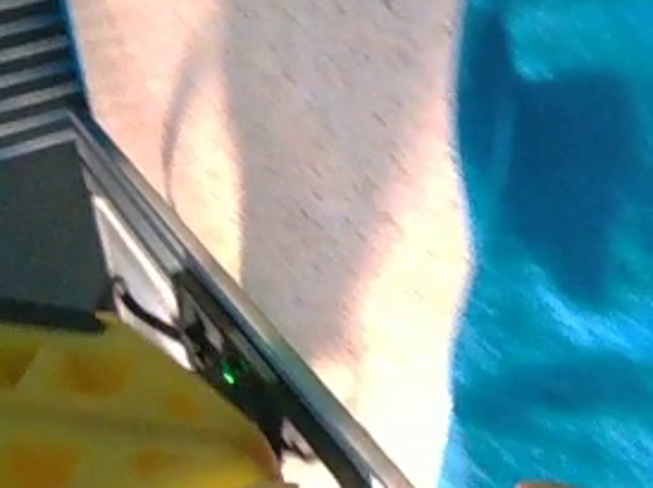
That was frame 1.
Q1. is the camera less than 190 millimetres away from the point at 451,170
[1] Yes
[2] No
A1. [2] No

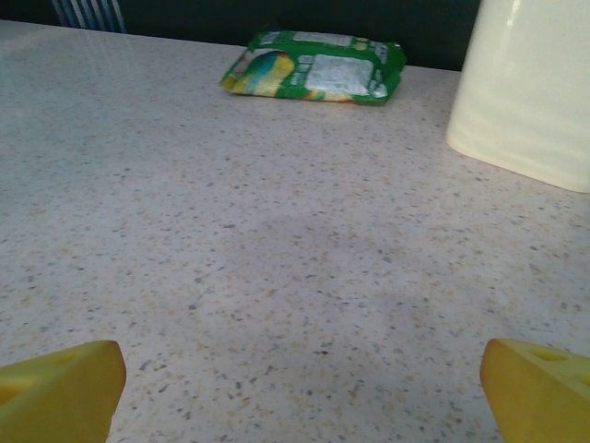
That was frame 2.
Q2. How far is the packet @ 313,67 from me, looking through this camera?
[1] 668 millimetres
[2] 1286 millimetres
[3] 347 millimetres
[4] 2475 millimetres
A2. [3] 347 millimetres

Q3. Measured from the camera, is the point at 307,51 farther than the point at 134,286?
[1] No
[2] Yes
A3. [2] Yes

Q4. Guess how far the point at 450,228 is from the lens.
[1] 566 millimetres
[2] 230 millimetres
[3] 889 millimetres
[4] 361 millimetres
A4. [2] 230 millimetres

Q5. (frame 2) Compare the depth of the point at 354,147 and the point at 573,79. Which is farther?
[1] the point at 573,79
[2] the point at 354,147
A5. [2] the point at 354,147

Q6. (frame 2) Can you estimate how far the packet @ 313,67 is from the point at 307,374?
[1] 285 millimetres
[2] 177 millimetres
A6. [1] 285 millimetres

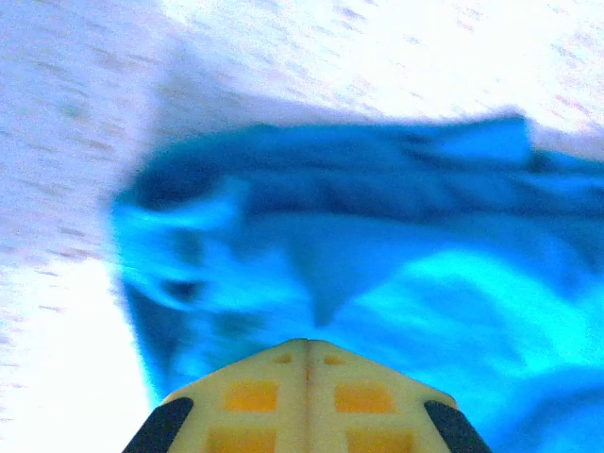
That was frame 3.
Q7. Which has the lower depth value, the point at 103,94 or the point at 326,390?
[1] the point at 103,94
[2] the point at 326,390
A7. [2] the point at 326,390

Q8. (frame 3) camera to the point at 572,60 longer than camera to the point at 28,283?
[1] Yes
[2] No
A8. [1] Yes

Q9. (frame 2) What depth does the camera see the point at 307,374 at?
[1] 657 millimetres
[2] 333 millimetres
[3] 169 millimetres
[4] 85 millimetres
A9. [3] 169 millimetres

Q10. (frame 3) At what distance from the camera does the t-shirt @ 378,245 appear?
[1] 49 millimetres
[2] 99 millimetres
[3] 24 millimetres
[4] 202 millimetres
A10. [2] 99 millimetres

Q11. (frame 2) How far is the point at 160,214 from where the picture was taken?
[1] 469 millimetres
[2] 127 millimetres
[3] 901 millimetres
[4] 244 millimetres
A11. [4] 244 millimetres

